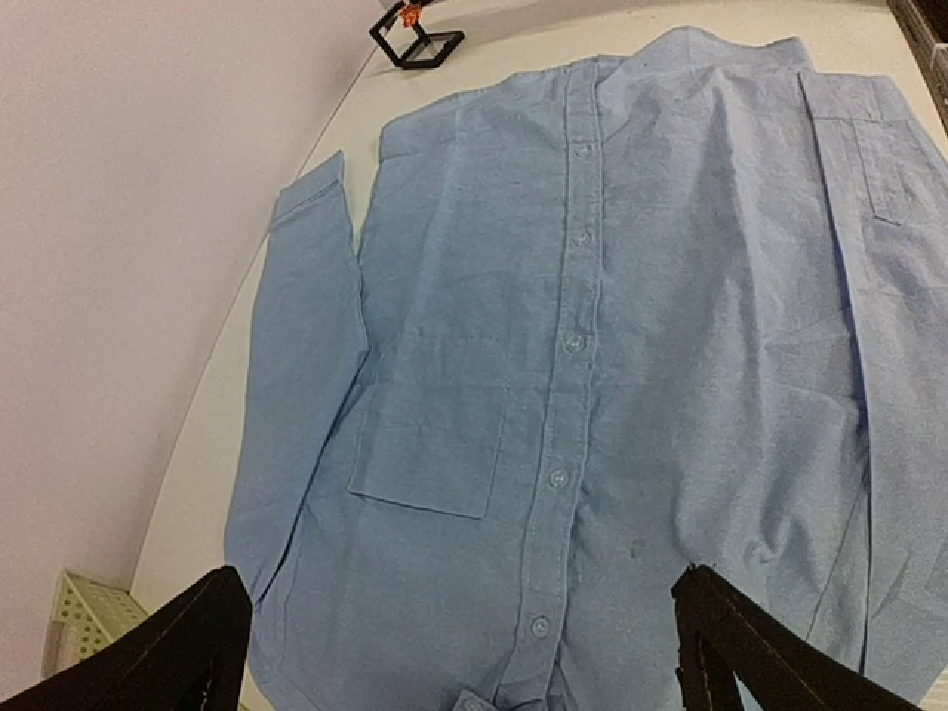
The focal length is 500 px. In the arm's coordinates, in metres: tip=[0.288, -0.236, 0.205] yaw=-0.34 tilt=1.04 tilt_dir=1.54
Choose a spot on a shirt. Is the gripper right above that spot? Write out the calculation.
Shirt: pixel (627, 344)
Going straight down, the gripper lands at: (618, 601)
Error right in the image ~ 0.022 m
Error up in the image ~ 0.155 m
Image right, in the arm's axes = (cos(yaw), sin(yaw)) = (cos(-0.34), sin(-0.34)) = (0.943, -0.333)
Image up, in the arm's axes = (-sin(yaw), cos(yaw)) = (0.333, 0.943)
Move = error right * image right + error up * image up = 0.022 * (0.943, -0.333) + 0.155 * (0.333, 0.943) = (0.072, 0.139) m
Target = tip + move = (0.288, -0.236) + (0.072, 0.139) = (0.360, -0.097) m
Distance to move = sqrt(0.072**2 + 0.139**2) = 0.157 m
Lined up (within 0.02 m)? 0.157 >= 0.02, so no
